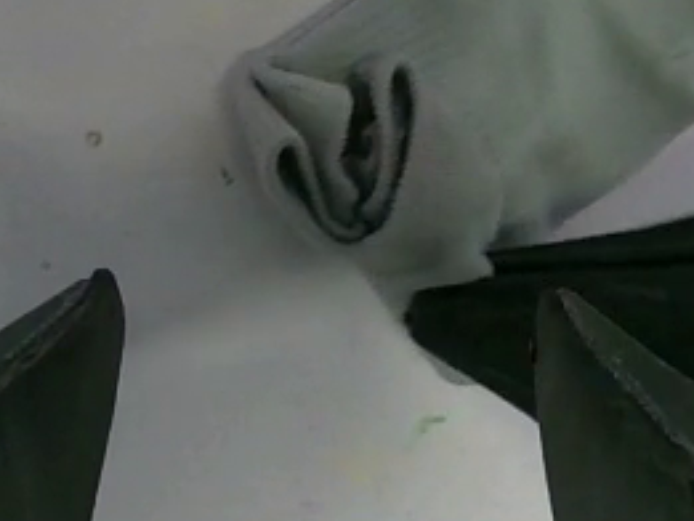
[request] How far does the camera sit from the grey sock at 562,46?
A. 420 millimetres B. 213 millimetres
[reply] B
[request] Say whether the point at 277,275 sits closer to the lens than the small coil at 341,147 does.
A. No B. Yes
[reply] A
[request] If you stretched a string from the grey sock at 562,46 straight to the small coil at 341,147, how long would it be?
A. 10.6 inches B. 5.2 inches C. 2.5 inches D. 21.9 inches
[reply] C
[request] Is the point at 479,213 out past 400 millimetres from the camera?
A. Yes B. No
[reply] B
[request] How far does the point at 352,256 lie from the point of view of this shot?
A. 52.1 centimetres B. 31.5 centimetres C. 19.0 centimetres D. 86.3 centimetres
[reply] C
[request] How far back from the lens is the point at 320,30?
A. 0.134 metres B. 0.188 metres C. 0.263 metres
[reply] B
